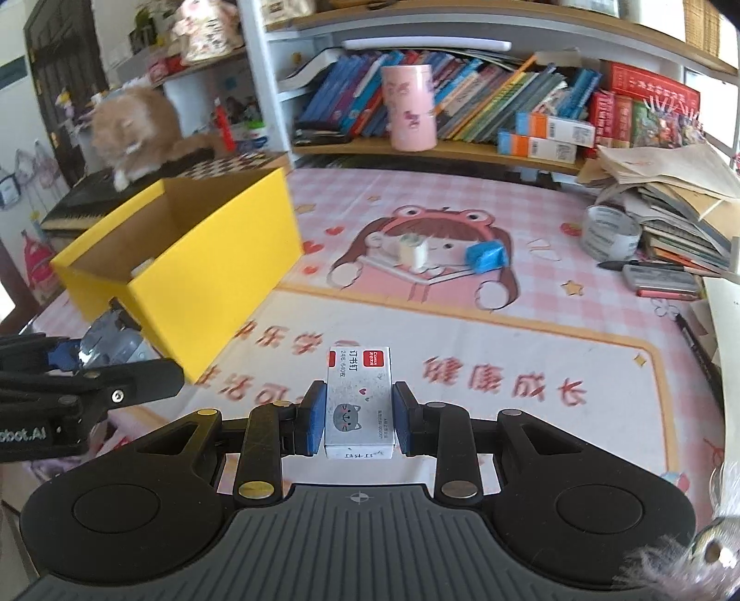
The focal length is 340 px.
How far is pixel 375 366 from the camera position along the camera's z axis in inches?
5.55

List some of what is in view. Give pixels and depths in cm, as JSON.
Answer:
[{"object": "small white staple box", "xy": [360, 400], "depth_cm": 12.9}, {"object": "yellow box", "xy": [208, 272], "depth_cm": 28.2}, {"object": "orange cat", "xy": [134, 134], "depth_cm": 67.1}]

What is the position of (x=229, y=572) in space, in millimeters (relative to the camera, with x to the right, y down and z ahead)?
(-19, 39, 37)

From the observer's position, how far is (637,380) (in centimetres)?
22.1

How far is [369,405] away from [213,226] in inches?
8.86

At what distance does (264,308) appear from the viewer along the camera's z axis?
35.5cm

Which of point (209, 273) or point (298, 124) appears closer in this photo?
point (209, 273)

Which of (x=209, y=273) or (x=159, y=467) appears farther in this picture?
(x=209, y=273)

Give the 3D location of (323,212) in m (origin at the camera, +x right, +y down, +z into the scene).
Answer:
(-0.052, -0.142, 0.508)

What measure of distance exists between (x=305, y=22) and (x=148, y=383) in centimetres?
66.1

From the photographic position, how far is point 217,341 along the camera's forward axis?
307 millimetres

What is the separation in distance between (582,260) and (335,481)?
36.1cm

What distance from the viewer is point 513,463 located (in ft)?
0.220

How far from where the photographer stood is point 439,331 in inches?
11.83

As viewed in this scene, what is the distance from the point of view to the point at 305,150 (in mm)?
690

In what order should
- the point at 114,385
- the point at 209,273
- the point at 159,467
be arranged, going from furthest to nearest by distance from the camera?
the point at 209,273
the point at 114,385
the point at 159,467

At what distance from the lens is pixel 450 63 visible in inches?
19.85

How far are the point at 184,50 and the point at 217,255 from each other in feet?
2.061
